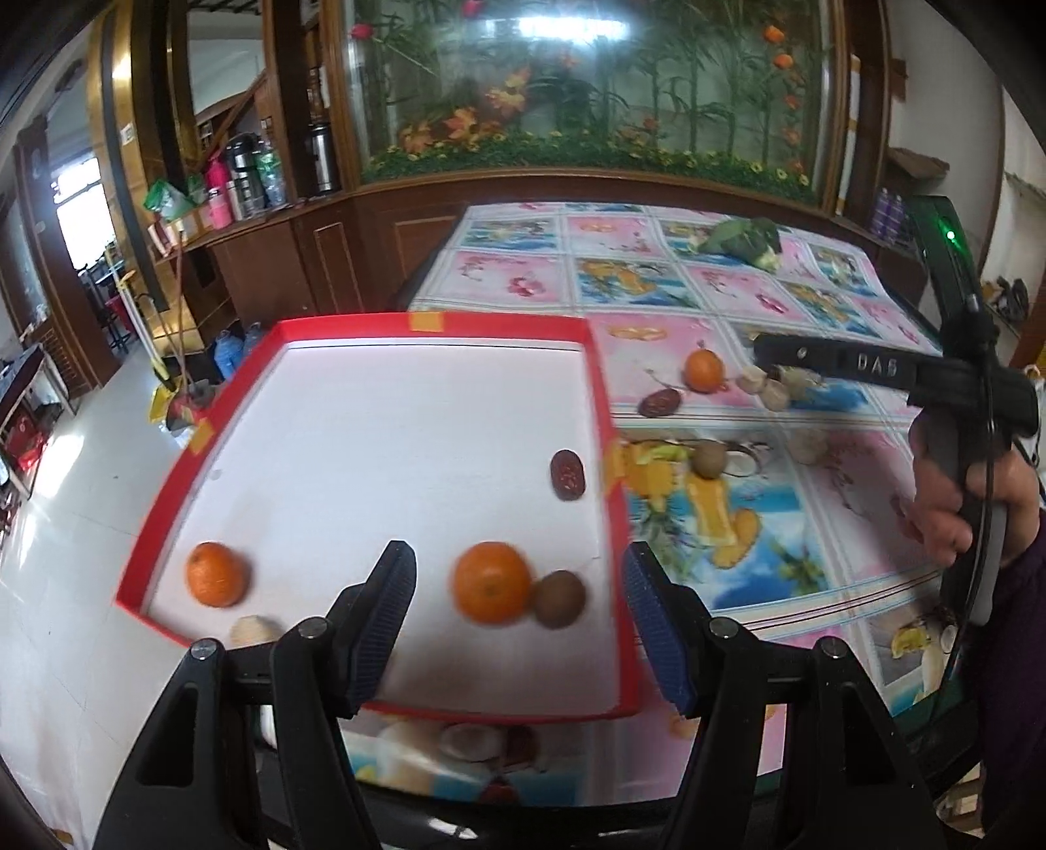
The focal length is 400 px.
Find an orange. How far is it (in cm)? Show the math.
Position in the image: (491, 573)
Opposite edges: (452, 583), (531, 583)
Span in the image = 531 − 452 = 79 px
True span ≈ 3.2 cm
Distance = focal length × true span ÷ span in the image = 400 × 3.2 ÷ 79 = 16.2 cm
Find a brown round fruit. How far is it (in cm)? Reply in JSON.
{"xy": [557, 597], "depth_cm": 15.7}
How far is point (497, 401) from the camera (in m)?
0.264
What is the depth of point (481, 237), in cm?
50.6
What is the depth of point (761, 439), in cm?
24.5
